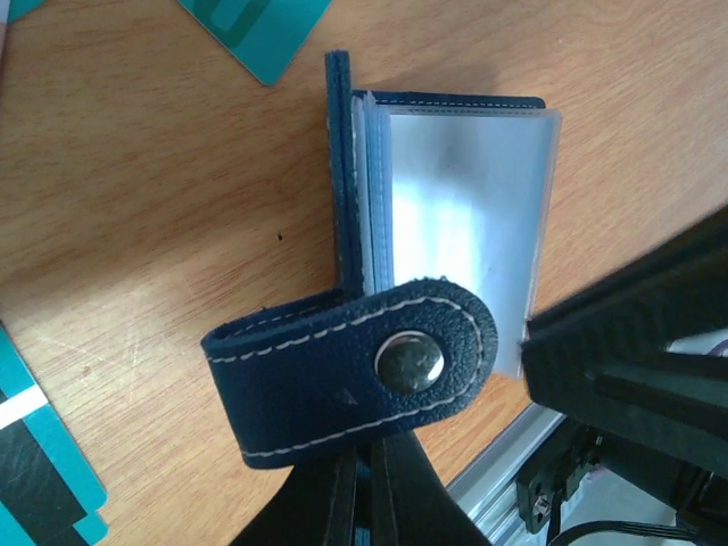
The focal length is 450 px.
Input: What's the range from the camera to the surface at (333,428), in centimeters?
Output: 6.6 cm.
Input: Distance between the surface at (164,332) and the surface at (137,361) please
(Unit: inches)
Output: 0.4 in.
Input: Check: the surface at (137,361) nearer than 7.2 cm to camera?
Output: No.
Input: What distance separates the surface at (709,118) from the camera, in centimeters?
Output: 32.4 cm.
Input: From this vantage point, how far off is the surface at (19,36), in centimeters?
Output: 8.9 cm.
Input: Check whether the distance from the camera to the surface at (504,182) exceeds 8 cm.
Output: Yes.
